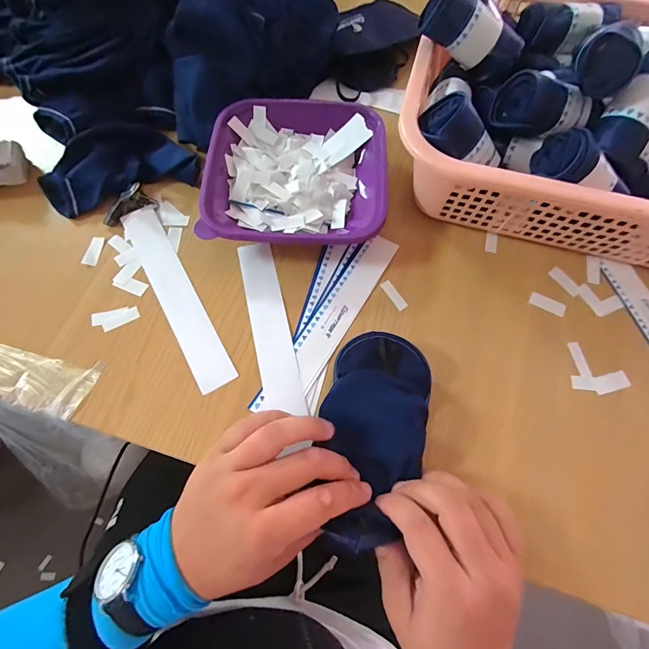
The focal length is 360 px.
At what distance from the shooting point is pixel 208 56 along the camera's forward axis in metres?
0.388

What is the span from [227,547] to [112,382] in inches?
7.21

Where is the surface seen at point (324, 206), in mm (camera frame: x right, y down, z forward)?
(0, -127, 388)

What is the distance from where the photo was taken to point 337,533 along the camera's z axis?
0.254 meters

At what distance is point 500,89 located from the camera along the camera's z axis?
32.6 cm

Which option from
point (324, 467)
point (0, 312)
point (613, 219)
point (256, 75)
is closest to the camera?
point (324, 467)

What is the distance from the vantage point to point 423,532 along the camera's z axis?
0.241m

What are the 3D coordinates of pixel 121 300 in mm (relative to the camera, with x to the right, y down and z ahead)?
(-203, -24, 360)

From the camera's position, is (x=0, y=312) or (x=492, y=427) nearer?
(x=492, y=427)

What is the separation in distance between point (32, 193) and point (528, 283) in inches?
21.64

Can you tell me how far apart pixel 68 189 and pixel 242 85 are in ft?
0.732

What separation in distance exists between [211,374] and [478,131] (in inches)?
12.31

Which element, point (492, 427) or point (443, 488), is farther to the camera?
point (492, 427)

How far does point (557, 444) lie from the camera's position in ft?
1.038

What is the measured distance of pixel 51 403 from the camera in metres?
0.319

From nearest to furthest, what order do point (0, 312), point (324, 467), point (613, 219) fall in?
point (324, 467) → point (613, 219) → point (0, 312)

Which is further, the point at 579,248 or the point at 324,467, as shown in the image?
the point at 579,248

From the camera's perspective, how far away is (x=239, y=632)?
31.8cm

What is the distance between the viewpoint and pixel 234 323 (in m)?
0.348

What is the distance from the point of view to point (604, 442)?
316 millimetres

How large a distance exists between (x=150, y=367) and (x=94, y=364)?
0.053 metres

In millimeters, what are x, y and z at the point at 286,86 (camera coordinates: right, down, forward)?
(-46, -293, 443)

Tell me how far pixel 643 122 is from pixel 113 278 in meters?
0.493
